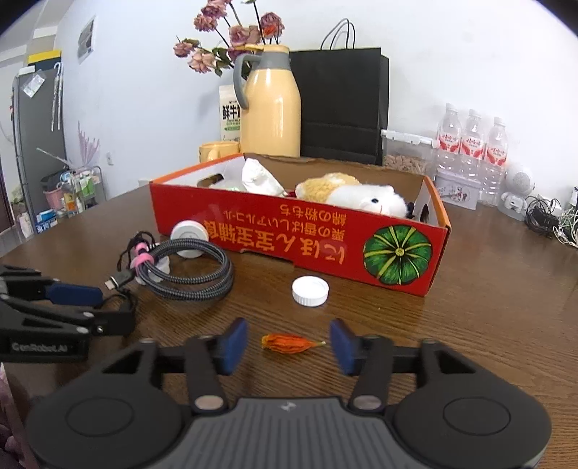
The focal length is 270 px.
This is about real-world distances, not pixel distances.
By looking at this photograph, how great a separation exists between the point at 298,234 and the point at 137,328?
162mm

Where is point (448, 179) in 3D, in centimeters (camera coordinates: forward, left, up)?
(47.7, -33.5, 17.2)

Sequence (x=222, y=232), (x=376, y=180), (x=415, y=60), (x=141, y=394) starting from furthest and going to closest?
(x=415, y=60) → (x=376, y=180) → (x=222, y=232) → (x=141, y=394)

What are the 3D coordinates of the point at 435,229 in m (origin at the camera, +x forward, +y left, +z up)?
(0.191, -0.116, 0.024)

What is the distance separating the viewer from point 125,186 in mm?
1362

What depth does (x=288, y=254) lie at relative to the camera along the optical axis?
0.851ft

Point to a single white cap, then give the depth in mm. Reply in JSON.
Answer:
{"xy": [310, 290], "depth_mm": 219}

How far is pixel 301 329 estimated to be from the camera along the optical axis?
0.639ft

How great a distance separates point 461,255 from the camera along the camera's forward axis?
29.7cm

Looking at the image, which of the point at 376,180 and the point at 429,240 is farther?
the point at 376,180

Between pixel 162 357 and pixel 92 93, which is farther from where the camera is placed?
pixel 92 93

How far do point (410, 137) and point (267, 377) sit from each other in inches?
20.57

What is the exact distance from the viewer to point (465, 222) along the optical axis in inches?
15.95

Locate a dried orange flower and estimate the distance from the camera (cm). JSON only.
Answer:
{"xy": [287, 343], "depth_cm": 17.1}

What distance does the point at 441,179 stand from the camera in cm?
48.6

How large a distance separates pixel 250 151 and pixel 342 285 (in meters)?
0.428

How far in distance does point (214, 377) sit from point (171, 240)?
0.695 feet

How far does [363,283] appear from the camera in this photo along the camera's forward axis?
244mm

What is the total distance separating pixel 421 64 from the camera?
0.476 meters
